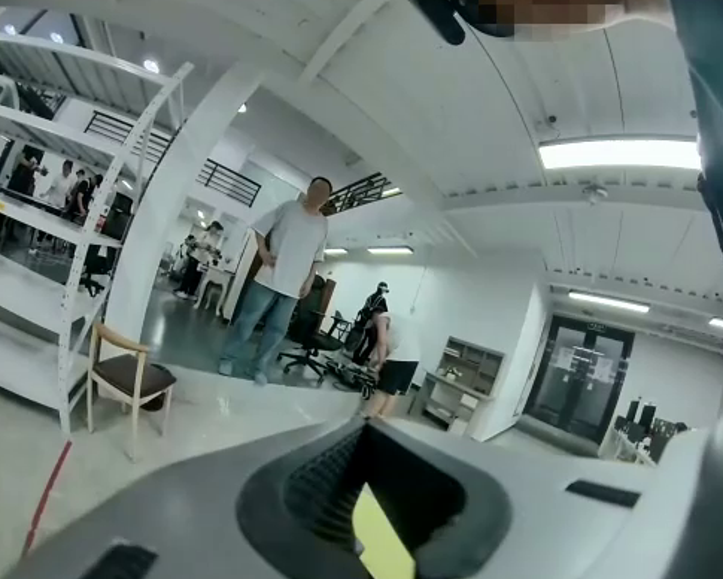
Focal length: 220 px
Input: How far off is point (386, 126) from whoever took this picture? Answer in metres.
Output: 1.81 meters
Input: Does point (295, 130) or point (470, 302) sit farther from the camera?
Output: point (295, 130)
Input: Who is nearer to the camera, point (444, 217) or point (486, 127)?
Output: point (486, 127)
Input: depth check: point (528, 205) beyond point (474, 215)?
Output: no
Input: Point (444, 217) is how far from point (470, 302)? Answer in metres.
Output: 1.28 meters
